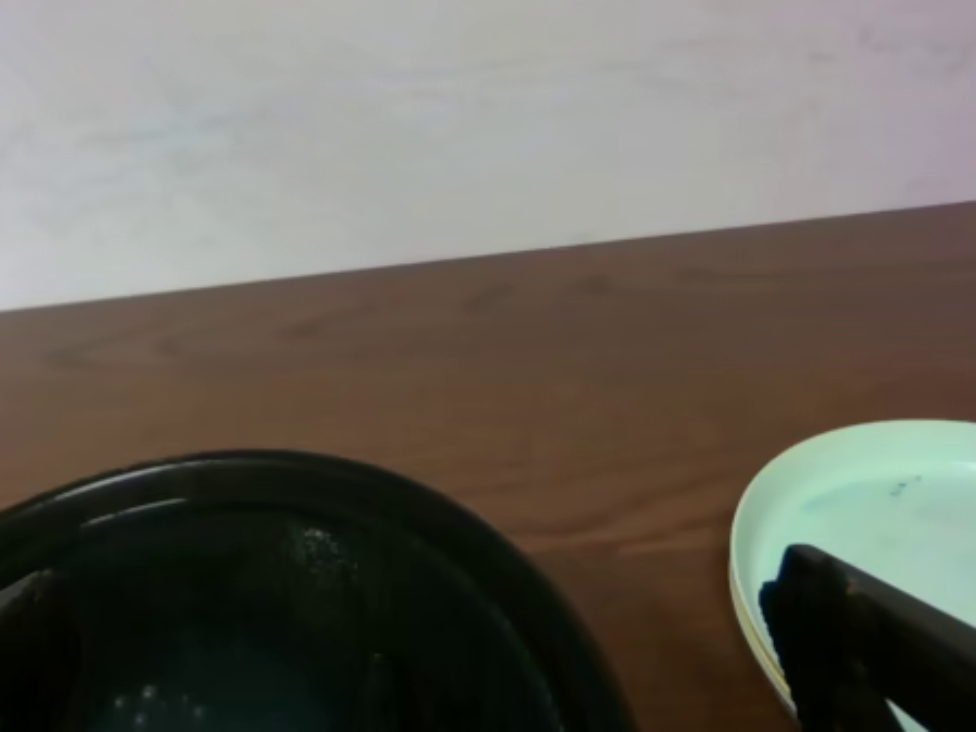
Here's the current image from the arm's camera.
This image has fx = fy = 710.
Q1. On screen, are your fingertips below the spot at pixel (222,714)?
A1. No.

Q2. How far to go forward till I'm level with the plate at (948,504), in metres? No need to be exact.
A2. 0.17 metres.

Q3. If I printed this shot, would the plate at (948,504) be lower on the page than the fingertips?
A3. No.

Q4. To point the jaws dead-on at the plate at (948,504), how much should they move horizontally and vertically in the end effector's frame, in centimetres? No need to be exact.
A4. Right by 23 centimetres; down by 11 centimetres.

